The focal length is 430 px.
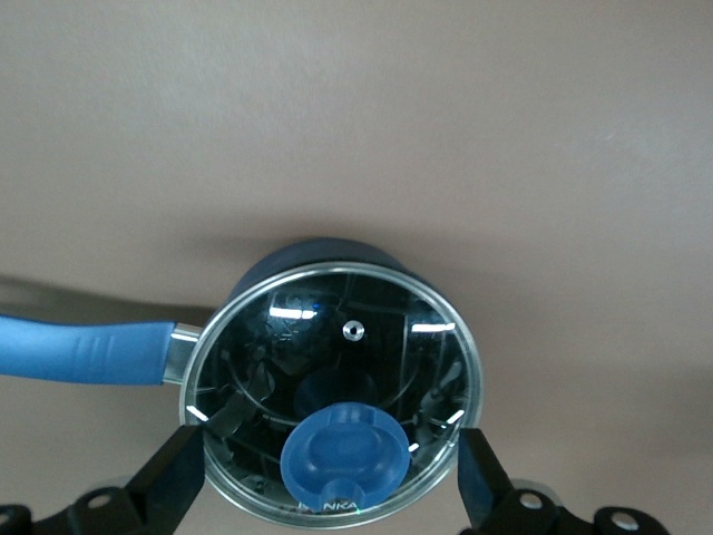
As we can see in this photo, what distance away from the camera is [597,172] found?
32.2 cm

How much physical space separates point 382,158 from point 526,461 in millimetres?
303

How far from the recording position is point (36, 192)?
269 mm

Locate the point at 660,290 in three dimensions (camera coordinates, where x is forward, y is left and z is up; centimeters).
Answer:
(36.1, -25.3, -1.5)

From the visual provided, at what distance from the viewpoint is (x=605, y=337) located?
1.203ft

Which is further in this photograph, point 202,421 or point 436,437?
point 436,437

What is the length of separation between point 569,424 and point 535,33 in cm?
32.3

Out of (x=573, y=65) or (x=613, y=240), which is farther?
(x=613, y=240)

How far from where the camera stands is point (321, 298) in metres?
0.232

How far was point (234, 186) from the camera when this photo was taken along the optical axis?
0.938 ft

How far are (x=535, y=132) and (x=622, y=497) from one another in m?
0.370

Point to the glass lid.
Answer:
(334,336)

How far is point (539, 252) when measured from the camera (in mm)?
335

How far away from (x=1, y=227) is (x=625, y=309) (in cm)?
46.4

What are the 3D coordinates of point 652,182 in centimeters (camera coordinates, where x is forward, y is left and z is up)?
(33.1, -22.6, 7.0)

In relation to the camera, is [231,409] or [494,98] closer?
[231,409]

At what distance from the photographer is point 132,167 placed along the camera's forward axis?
27.3cm

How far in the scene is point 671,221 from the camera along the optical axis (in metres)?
0.343
